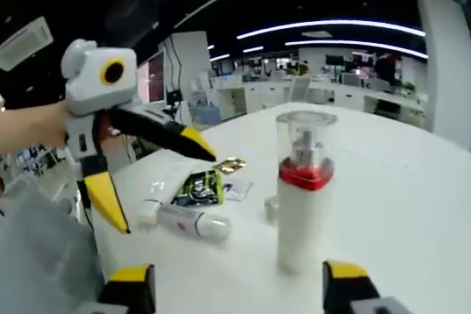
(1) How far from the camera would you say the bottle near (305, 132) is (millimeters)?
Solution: 116 mm
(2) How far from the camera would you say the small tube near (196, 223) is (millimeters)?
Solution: 244 mm
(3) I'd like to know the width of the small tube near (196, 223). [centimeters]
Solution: 3.6 cm
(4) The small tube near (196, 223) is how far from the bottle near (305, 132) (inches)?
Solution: 7.4 in
